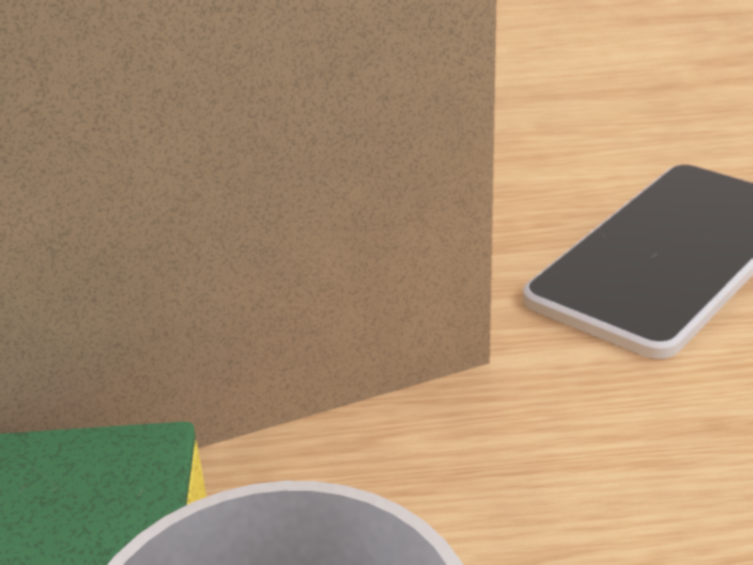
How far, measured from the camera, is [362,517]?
241 millimetres

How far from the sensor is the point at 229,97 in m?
0.32

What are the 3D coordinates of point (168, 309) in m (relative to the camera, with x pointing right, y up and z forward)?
(-0.067, -0.009, 0.351)

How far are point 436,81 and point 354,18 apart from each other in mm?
37

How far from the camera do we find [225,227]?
343 millimetres

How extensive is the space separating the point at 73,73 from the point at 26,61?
0.01 meters

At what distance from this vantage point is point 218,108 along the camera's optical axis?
322 millimetres

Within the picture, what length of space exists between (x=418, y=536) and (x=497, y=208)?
30.4 centimetres

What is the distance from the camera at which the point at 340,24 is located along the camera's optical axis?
12.71 inches

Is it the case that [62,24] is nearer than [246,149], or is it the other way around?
[62,24]

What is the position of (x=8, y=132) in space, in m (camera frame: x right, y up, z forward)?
(-0.103, 0.042, 0.302)

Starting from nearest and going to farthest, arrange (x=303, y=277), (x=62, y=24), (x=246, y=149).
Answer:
(x=62, y=24) → (x=246, y=149) → (x=303, y=277)

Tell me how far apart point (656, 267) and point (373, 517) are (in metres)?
0.25

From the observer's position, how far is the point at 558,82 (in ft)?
2.09

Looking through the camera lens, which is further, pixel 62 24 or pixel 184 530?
pixel 62 24

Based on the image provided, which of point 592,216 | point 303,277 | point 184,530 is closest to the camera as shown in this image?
point 184,530

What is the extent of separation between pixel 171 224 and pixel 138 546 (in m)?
0.13

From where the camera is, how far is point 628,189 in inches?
20.75

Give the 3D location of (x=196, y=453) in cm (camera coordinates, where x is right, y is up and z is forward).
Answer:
(-5.6, -5.3, 33.6)

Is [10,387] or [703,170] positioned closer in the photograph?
[10,387]

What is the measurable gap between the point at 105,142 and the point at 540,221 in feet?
0.81

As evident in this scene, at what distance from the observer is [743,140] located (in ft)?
1.85

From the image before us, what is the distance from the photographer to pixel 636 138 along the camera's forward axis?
57.2 cm
